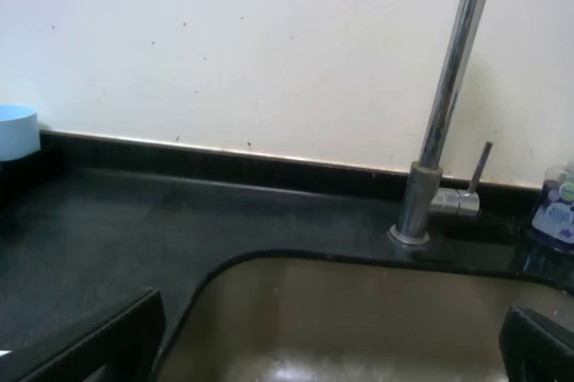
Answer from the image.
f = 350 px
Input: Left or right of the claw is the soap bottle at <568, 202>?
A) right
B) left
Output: A
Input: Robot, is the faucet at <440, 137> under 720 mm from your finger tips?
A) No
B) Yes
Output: B
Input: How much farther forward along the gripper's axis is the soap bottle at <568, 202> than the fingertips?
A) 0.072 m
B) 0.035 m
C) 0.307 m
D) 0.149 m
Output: C
